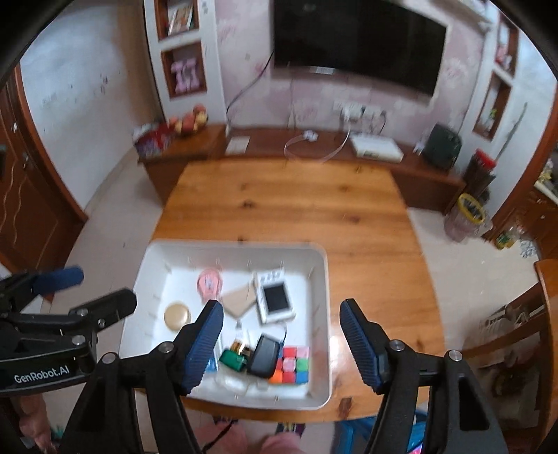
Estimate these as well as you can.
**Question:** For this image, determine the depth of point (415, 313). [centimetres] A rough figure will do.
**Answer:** About 35 centimetres from the camera.

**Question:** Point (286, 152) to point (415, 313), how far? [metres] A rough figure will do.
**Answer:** They're about 1.07 metres apart.

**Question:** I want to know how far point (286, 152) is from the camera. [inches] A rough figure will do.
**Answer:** About 45 inches from the camera.

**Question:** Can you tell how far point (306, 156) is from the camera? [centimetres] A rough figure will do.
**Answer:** Approximately 113 centimetres.

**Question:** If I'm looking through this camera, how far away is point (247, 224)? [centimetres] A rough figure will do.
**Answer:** I'd say 47 centimetres.

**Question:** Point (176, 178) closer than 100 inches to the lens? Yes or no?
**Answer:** yes

